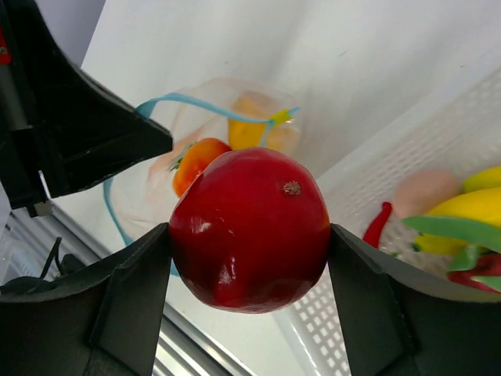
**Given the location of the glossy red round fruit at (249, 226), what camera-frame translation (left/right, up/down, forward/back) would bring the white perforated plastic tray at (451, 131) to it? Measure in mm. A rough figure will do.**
Left 165 millimeters, down 63 millimeters, back 138 millimeters.

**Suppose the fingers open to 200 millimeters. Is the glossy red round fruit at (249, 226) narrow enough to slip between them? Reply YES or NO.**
YES.

